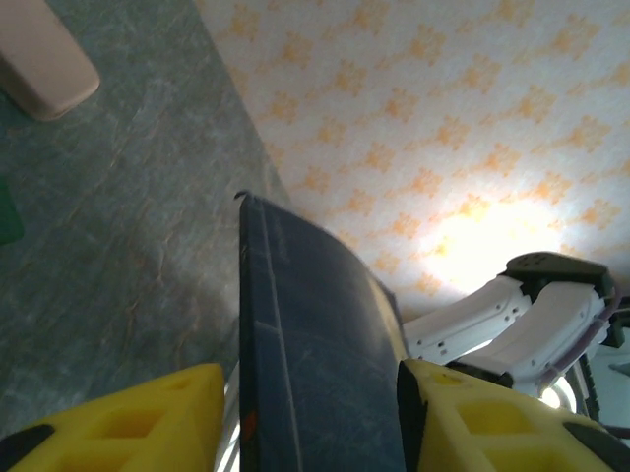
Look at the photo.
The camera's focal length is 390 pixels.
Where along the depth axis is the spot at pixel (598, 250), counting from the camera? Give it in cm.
67.0 centimeters
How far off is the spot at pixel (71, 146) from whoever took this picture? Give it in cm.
32.5 centimeters
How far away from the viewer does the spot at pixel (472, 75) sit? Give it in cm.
57.9 centimeters
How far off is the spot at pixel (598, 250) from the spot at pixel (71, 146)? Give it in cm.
79.2 centimeters
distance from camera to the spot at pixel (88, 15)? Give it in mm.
376 millimeters
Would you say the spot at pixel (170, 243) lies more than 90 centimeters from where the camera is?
no
